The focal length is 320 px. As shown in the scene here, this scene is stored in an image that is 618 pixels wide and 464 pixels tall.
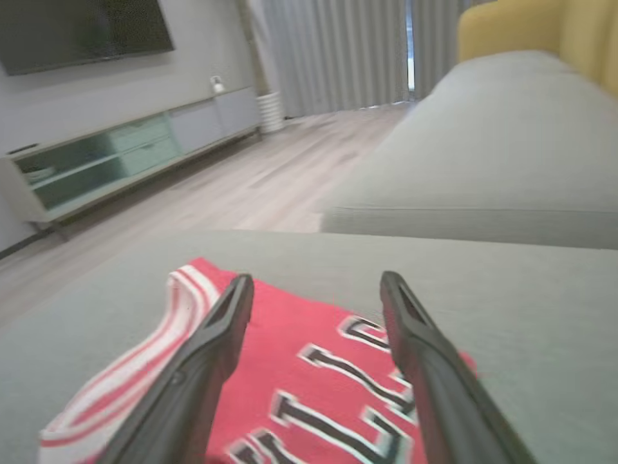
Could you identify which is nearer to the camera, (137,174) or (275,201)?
(275,201)

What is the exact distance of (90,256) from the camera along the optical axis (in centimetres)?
154.8

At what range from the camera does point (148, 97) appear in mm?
2538

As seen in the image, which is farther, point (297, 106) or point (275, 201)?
point (297, 106)

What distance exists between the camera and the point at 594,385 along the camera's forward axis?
146mm

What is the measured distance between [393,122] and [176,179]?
1.831 metres

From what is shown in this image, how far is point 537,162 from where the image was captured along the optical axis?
0.458 meters

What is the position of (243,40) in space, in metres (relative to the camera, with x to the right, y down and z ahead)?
(-0.663, -1.939, 3.370)

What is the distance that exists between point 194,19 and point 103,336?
330.8 centimetres

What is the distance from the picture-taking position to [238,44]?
3308 millimetres

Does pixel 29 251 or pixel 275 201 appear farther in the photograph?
pixel 29 251

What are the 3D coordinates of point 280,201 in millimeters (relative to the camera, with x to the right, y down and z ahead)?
(-139, -151, 1607)

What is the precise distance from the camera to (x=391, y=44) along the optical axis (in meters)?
3.301

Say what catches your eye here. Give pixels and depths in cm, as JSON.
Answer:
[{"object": "garment", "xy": [312, 361], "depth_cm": 15.0}]

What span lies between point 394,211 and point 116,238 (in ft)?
5.478

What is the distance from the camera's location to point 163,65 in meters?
2.631

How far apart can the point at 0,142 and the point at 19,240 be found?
1.865 feet

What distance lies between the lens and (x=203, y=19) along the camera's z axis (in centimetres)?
293.2
